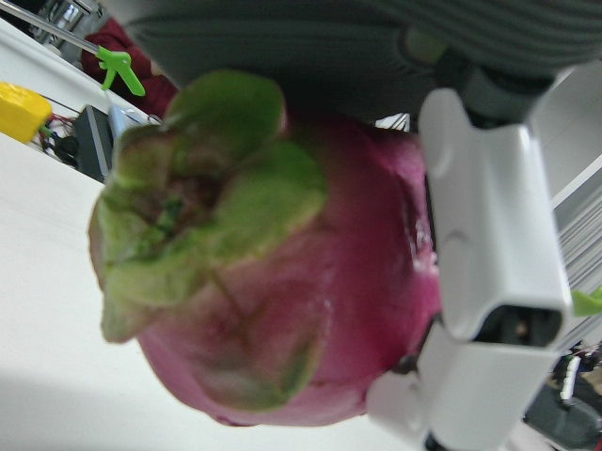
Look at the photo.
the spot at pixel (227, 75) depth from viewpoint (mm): 91
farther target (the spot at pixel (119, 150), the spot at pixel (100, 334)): spot at pixel (100, 334)
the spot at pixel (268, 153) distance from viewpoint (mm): 87
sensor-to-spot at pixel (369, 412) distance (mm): 101
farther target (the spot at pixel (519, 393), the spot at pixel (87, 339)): spot at pixel (87, 339)
